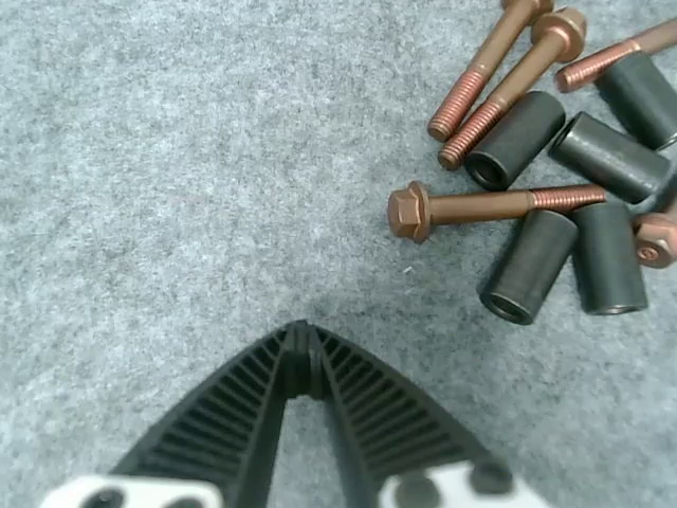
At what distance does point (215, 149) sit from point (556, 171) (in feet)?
0.406

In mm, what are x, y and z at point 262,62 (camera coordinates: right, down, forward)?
(-28, -73, 183)

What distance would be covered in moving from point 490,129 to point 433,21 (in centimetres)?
5.5

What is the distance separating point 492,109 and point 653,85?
0.191 feet

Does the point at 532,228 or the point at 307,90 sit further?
the point at 307,90

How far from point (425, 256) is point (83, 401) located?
118mm

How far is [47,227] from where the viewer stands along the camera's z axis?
0.162 m

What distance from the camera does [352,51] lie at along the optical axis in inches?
7.30

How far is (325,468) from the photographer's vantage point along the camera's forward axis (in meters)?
0.144

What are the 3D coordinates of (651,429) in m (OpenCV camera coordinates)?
(0.099, 0.055, 0.150)

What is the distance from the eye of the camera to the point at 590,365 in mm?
155

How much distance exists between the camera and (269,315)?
0.512ft

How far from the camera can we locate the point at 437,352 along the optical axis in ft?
0.506

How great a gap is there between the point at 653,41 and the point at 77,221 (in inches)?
8.69

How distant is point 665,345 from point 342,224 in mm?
114

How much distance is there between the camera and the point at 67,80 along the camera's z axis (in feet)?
0.584

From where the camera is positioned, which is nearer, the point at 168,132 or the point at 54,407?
the point at 54,407

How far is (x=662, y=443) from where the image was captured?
0.149m

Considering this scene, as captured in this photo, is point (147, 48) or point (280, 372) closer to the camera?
point (280, 372)

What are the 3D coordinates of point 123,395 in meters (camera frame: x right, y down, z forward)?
(-0.066, 0.043, 0.148)

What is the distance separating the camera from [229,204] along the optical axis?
0.547ft

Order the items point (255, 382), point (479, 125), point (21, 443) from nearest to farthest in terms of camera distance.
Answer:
1. point (255, 382)
2. point (21, 443)
3. point (479, 125)

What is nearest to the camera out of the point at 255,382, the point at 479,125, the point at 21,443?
the point at 255,382
